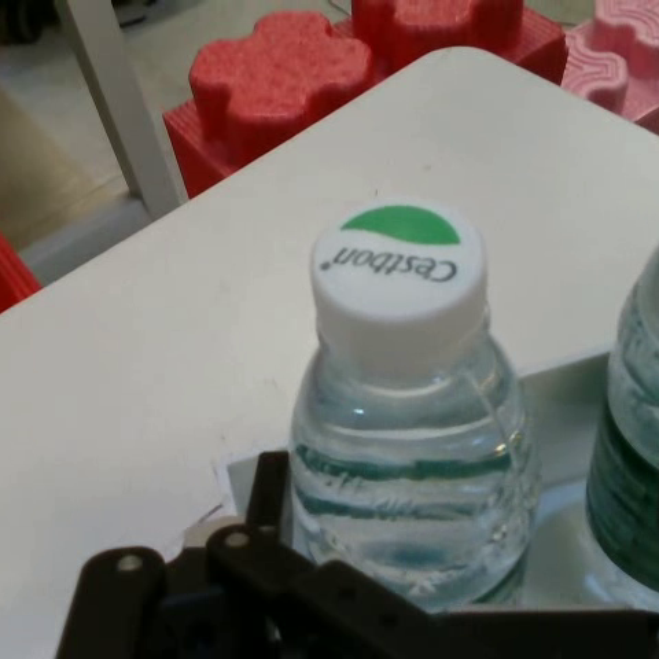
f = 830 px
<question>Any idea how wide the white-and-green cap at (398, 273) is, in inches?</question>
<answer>Approx. 1.2in</answer>
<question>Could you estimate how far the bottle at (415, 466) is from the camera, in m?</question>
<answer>Approx. 0.170m</answer>
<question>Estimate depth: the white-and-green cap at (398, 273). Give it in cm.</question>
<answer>Approx. 14.8cm</answer>
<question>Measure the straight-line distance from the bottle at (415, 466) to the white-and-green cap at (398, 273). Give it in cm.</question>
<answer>Approx. 4.4cm</answer>
